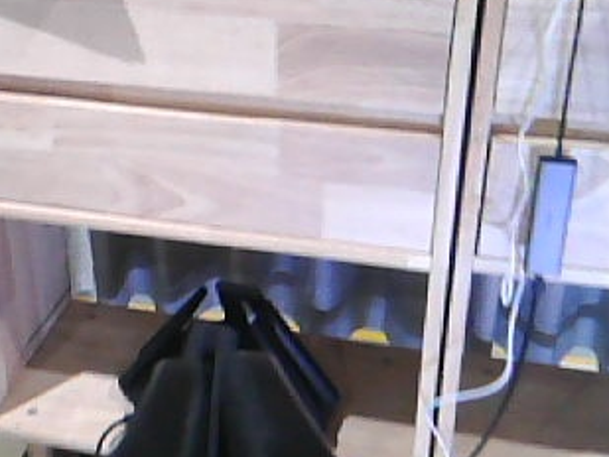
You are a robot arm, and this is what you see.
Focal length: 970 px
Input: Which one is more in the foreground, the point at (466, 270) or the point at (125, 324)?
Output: The point at (466, 270)
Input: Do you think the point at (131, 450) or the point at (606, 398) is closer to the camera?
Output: The point at (131, 450)
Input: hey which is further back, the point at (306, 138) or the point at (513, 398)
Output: The point at (513, 398)
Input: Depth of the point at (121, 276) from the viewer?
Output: 1.57m
